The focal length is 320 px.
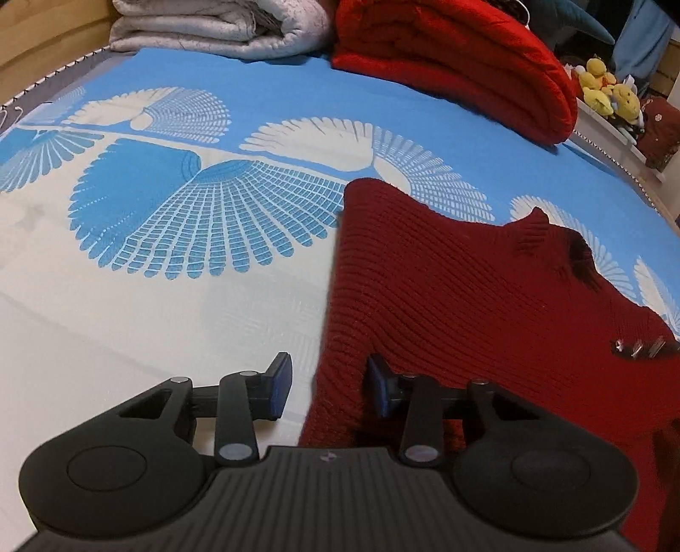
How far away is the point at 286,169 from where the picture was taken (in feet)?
0.92

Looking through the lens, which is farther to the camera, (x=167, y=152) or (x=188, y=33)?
(x=188, y=33)

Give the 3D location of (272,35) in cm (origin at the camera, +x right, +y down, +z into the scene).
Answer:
(-11.3, -47.2, 46.0)

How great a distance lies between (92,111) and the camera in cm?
30.8

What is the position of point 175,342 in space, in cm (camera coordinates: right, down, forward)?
(-9.0, 3.4, 16.5)

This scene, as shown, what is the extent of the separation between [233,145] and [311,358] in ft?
0.77

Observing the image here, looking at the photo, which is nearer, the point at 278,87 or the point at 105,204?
the point at 105,204

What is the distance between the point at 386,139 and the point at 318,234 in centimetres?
20.5

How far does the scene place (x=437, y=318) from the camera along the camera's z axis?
17.8 centimetres

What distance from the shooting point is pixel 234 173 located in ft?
0.87

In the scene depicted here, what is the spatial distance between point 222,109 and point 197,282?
0.27 metres

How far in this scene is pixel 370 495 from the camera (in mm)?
49

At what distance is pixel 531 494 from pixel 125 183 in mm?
324

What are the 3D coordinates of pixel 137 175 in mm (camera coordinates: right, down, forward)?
(-180, -101, 243)

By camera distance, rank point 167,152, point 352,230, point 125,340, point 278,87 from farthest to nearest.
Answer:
1. point 278,87
2. point 167,152
3. point 352,230
4. point 125,340

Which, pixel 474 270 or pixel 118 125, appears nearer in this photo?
pixel 474 270

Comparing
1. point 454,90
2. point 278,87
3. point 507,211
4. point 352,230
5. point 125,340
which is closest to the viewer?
point 125,340

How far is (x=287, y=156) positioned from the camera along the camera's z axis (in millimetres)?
295

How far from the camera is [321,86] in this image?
0.45m

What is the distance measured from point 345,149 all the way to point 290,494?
0.34 meters

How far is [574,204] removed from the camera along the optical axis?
1.398ft

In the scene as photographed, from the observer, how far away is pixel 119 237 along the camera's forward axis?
19.9cm

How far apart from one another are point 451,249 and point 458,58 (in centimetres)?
52.0
